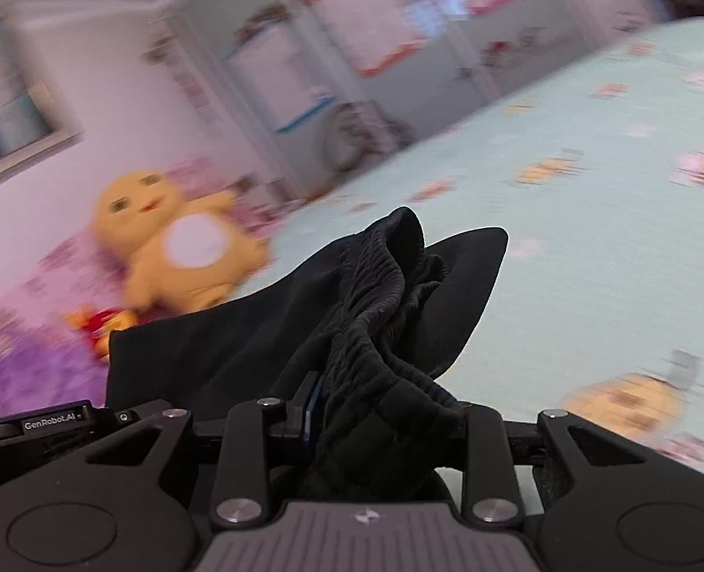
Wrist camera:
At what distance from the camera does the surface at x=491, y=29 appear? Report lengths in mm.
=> Around 1912 mm
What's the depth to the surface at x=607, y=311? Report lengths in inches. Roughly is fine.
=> Around 15 in
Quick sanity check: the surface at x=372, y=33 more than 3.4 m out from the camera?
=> No
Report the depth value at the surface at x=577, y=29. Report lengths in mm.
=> Around 1757 mm
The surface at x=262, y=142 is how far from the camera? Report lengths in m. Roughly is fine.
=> Around 2.62 m
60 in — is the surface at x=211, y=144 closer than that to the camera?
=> No
